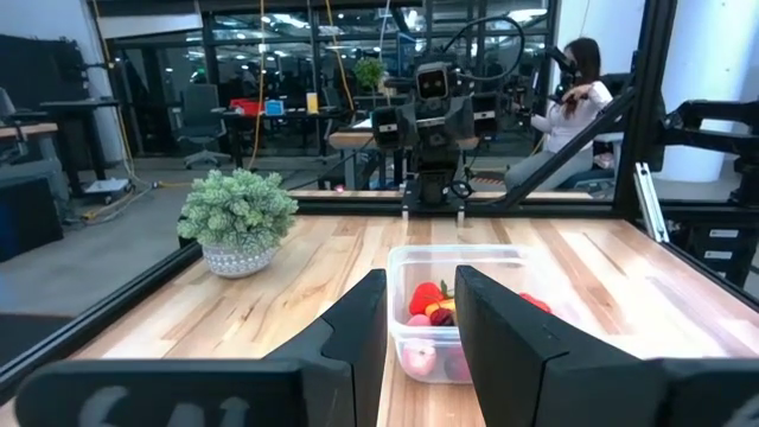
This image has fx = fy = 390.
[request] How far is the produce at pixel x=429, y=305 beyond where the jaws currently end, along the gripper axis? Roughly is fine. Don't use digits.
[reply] Two hundred forty-five millimetres
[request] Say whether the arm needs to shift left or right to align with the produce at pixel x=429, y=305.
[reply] Right
